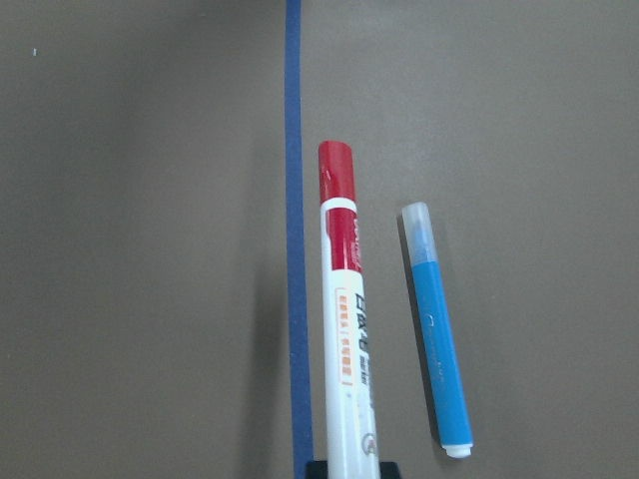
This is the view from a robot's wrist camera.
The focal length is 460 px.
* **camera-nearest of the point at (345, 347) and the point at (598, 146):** point at (345, 347)
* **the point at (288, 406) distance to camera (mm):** 236
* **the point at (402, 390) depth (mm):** 244
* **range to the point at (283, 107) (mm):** 294
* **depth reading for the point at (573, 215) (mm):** 290
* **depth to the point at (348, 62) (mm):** 311
